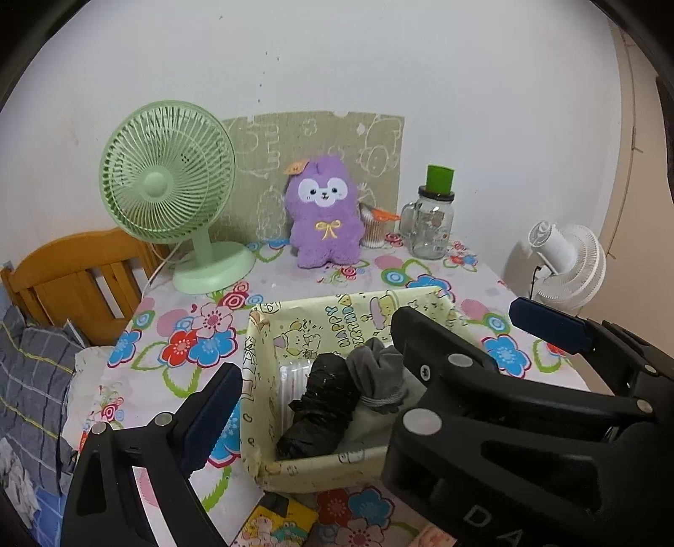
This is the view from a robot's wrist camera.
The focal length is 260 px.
depth of the spot at <488, 142>
Tell me briefly.
It's 0.498 metres away.
Estimate the distance from the camera to the spot at <435, 373>. Tell me briefly.
0.068 metres.
Depth to the spot at <410, 316>, please. Tell me briefly.
Approximately 0.096 metres.
Which of the two, the spot at <459, 407> or the spot at <276, 403>, is further from the camera? Tell me briefly.
The spot at <276, 403> is the farther one.
How far off is the spot at <364, 124> from whoever took this picture? Tell me briefly.
Depth: 0.452 metres.
Roughly how far is the spot at <148, 303> from the spot at <364, 124> in the actual scene? Tell me briefly.
Around 0.549 metres.
Estimate depth: the spot at <148, 303>. Tell me briefly.
Somewhere near 0.381 metres.
